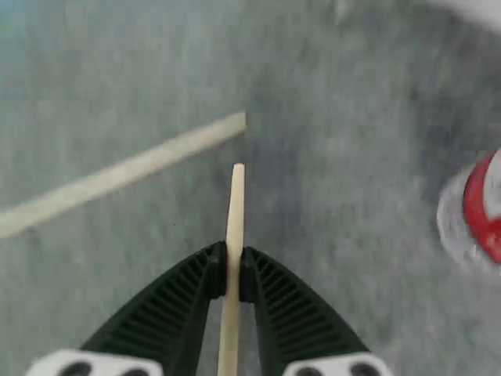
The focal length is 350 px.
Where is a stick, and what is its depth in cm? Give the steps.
Pixel: (45, 207)
Opposite edges: (117, 163), (126, 185)
Apparent size = √((126 - 117)² + (185 - 163)²) = 24 px
Actual size ≈ 1.4 cm
Depth = focal length · actual size / apparent size = 350 · 1.4 / 24 = 20.4 cm
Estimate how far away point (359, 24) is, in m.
0.214
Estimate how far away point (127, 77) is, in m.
0.221
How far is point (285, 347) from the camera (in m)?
0.084
